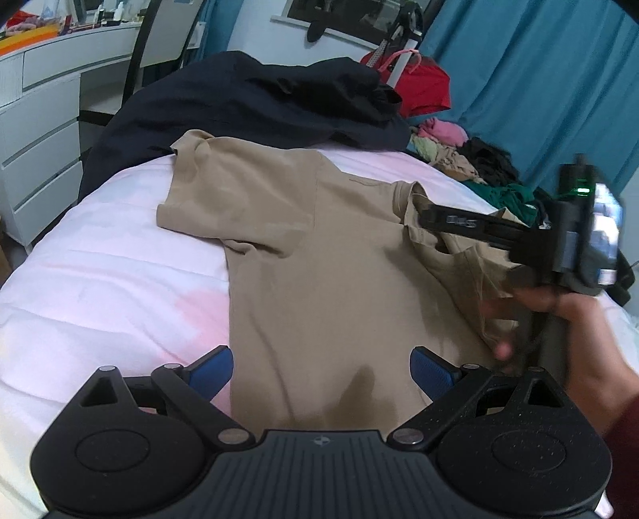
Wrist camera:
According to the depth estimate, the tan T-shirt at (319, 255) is 0.26 meters from the camera.
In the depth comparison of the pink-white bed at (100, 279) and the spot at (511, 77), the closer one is the pink-white bed at (100, 279).
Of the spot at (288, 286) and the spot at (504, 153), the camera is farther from the spot at (504, 153).
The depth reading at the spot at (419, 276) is 0.29 meters.
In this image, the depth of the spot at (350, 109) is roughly 0.40 meters.
